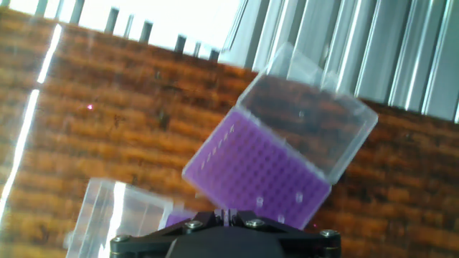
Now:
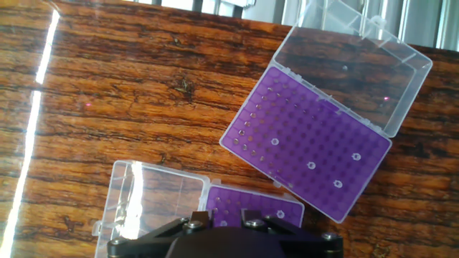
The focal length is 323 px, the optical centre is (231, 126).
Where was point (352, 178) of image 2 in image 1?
[294, 216]
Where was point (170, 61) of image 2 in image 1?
[150, 92]
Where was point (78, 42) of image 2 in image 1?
[71, 68]
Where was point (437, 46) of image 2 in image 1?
[389, 101]
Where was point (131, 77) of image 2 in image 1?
[114, 103]
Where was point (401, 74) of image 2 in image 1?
[351, 125]
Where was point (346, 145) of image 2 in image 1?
[292, 185]
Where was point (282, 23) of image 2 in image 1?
[253, 69]
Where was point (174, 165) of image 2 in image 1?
[144, 186]
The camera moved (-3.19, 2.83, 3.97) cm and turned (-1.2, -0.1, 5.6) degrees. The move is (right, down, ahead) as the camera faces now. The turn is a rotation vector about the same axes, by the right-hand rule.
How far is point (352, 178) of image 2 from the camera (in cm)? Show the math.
Same point in image 1: (294, 216)
Lens distortion: small
Corrected for the turn = (294, 216) rotated by (1.2, 0.1, -5.6) degrees = (302, 202)
Shift in x = 302 - 352 = -50 px
Pixels from centre = 302 - 231 = 71 px
Depth = (focal length * move right - pixels from centre * move ahead) / shift = (323 * (-3.19) - 71 * 3.97) / (-50) = (-1030.37 - 281.87) / (-50) = -1312.24 / (-50) = 26.2 cm
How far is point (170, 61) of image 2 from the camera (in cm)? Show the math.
Same point in image 1: (150, 92)
Lens distortion: small
Corrected for the turn = (150, 92) rotated by (1.2, 0.1, -5.6) degrees = (147, 93)
Shift in y = 93 - 61 = 32 px
Pixels from centre = 93 - 126 = -33 px
Depth = (focal length * move down - pixels from centre * move ahead) / shift = (323 * 2.83 - (-33) * 3.97) / 32 = (914.09 - (-131.01)) / 32 = 1045.1 / 32 = 32.7 cm
